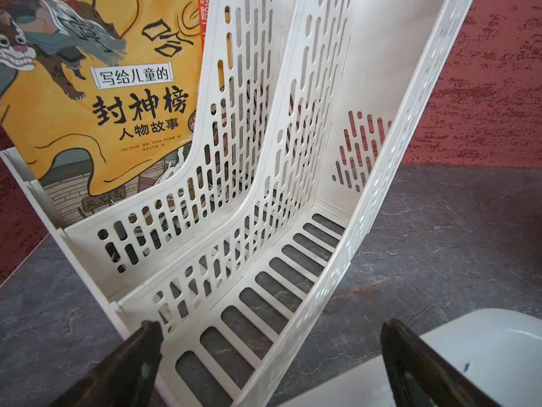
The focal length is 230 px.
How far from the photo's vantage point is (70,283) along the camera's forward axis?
226 millimetres

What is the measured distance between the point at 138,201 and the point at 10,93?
96mm

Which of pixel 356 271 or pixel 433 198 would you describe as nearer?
pixel 356 271

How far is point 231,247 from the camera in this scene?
197mm

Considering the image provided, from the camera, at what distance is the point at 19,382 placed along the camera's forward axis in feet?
0.553

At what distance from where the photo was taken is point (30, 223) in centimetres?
30.1

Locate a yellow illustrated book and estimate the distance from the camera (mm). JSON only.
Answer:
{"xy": [89, 106], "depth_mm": 168}

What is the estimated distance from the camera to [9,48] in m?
0.132

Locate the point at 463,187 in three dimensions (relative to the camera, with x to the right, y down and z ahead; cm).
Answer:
(33.9, -2.7, 40.1)

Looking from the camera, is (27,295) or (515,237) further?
(515,237)

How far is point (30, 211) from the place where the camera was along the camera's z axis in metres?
0.300

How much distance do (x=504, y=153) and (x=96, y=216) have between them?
2.341 feet

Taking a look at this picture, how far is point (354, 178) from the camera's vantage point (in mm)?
276

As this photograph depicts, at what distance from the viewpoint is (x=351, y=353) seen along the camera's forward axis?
0.644 feet

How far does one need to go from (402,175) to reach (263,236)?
313 millimetres

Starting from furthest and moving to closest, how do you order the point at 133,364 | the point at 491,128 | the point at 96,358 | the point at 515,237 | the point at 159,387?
the point at 491,128 > the point at 515,237 > the point at 96,358 > the point at 159,387 > the point at 133,364

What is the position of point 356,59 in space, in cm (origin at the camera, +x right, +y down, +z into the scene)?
(8.0, -12.6, 21.2)

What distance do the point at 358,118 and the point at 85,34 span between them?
0.233 metres
